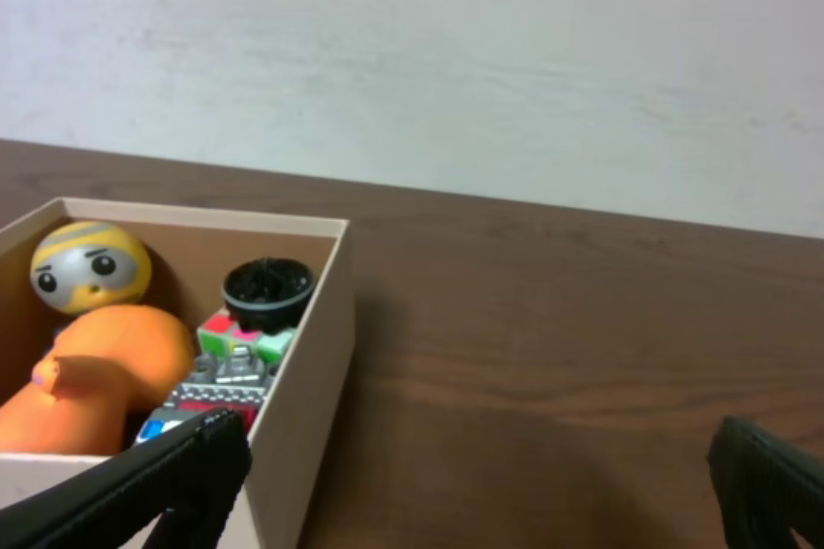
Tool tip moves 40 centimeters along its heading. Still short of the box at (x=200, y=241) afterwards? no
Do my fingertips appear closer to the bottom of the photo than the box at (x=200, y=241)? yes
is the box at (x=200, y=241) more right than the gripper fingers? no
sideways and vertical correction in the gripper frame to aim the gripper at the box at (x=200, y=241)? left: 17.4 centimeters; down: 4.1 centimeters
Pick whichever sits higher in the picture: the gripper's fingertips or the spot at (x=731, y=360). the spot at (x=731, y=360)
